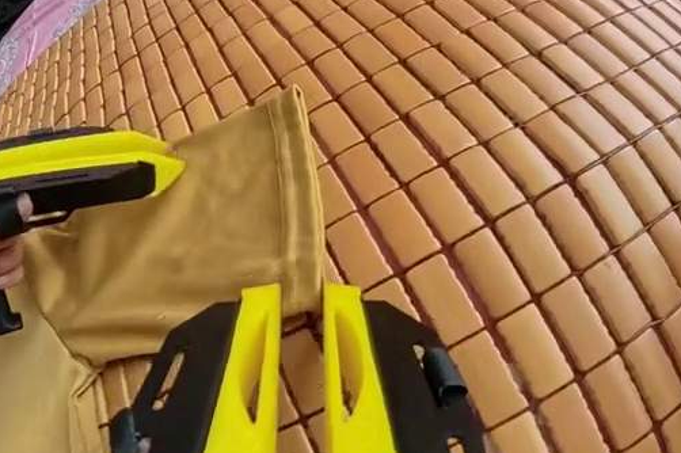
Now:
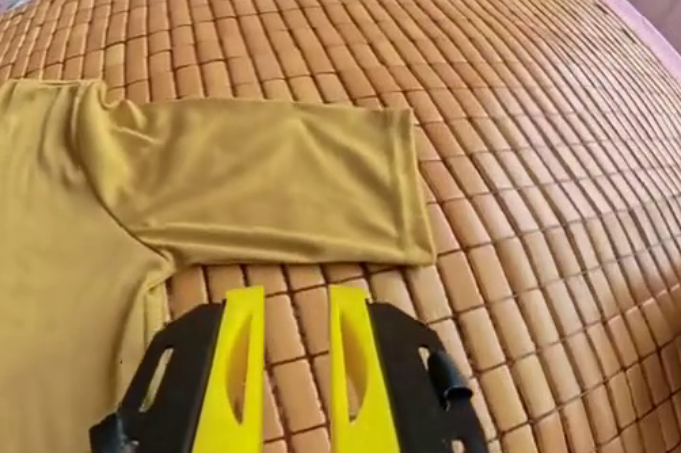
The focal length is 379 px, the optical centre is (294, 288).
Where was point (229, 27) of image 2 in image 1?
[131, 71]
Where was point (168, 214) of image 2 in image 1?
[94, 313]
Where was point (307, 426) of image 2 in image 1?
out of view
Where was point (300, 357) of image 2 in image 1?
hidden
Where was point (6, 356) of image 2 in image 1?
out of view
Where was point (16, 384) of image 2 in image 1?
out of view
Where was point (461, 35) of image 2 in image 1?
out of view
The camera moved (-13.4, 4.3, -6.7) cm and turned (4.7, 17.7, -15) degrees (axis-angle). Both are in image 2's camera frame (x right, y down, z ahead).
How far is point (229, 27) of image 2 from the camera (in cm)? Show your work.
Match in image 1: (131, 71)
Lens distortion: too large to triangulate
Estimated depth ≈ 36.6 cm
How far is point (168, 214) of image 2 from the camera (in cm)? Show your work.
Match in image 1: (94, 313)
Lens distortion: too large to triangulate
Estimated depth ≈ 27.5 cm
